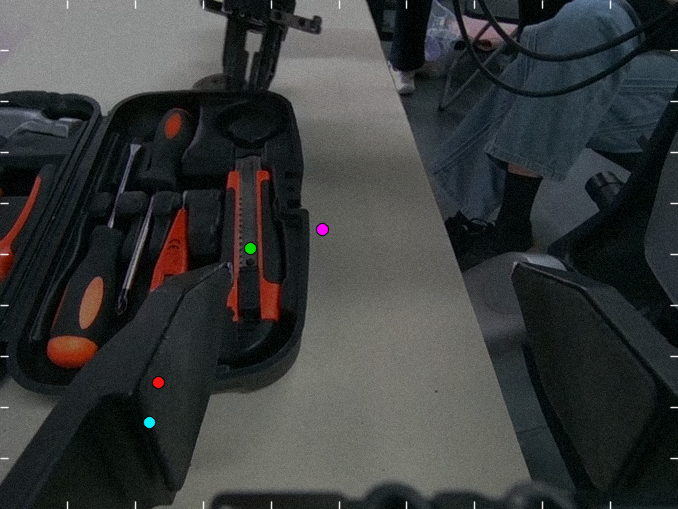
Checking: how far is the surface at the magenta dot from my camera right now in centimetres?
roughly 28.1 centimetres
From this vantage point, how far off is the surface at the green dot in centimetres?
roughly 24.4 centimetres
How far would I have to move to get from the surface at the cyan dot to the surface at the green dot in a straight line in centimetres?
roughly 18.6 centimetres
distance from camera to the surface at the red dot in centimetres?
roughly 6.4 centimetres
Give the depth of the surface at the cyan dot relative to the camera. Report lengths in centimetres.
roughly 6.1 centimetres
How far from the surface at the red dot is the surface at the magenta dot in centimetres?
roughly 22.2 centimetres
